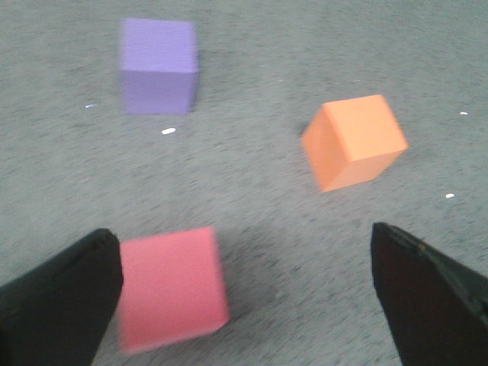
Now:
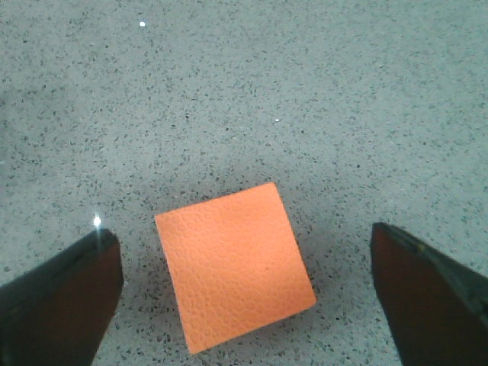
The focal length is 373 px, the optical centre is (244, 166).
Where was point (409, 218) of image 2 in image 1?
[434, 136]
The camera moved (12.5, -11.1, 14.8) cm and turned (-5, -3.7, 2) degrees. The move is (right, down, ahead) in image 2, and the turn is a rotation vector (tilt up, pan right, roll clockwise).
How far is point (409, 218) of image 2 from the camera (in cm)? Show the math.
Match in image 1: (434, 136)
Lens distortion: small
Corrected for the turn = (434, 136) rotated by (5, 3.7, -2) degrees = (466, 94)
Disparity in y = 94 - 218 = -124 px
Pixels from centre = 94 - 166 = -72 px
Depth = (focal length · move down - pixels from centre · move ahead) / disparity = (373 · (-11.1) - (-72) · 14.8) / (-124) = (-4140.3 - (-1065.6)) / (-124) = -3074.7 / (-124) = 24.8 cm
